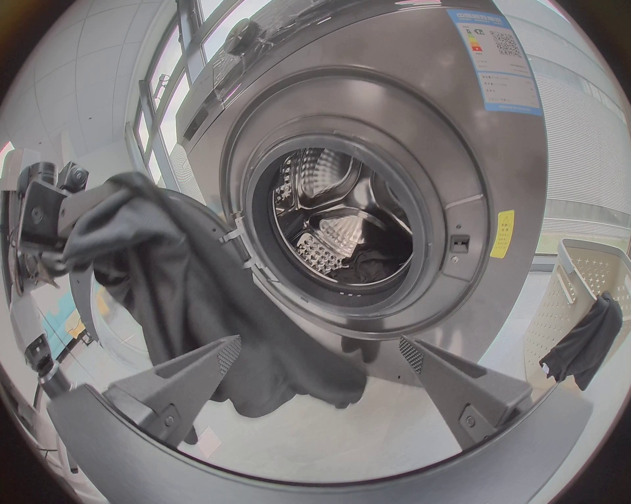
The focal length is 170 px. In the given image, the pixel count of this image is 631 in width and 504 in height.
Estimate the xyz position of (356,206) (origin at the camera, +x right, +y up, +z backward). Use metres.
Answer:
(0.122, 0.138, -0.502)

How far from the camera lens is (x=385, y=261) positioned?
384 mm

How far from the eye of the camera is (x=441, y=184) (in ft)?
0.47

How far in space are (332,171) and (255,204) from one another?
11.49 inches

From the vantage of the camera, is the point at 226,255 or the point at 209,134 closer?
the point at 209,134

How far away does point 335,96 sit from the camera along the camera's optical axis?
0.14 meters

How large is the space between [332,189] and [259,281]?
347mm

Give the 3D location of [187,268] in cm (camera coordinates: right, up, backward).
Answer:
(-25.0, -3.2, -28.3)

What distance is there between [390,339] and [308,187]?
1.656 ft

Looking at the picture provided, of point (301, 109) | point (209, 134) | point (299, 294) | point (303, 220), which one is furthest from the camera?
point (303, 220)

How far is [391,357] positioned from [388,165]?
38.4 centimetres

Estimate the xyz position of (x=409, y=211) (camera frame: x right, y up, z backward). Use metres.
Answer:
(0.103, 0.045, -0.171)

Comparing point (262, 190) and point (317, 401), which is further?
point (317, 401)

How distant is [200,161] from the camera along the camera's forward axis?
29.8 centimetres

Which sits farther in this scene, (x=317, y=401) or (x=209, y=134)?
(x=317, y=401)

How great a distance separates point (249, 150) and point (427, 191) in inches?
10.14

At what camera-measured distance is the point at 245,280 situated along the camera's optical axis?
1.202 feet

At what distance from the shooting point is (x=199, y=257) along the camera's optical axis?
306 mm

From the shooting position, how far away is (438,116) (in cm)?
10.6

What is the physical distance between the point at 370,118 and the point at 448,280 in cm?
21.4

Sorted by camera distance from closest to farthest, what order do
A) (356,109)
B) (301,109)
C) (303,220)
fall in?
(356,109) < (301,109) < (303,220)

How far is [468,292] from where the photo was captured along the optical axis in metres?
0.17

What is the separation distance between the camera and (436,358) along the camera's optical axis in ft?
0.20
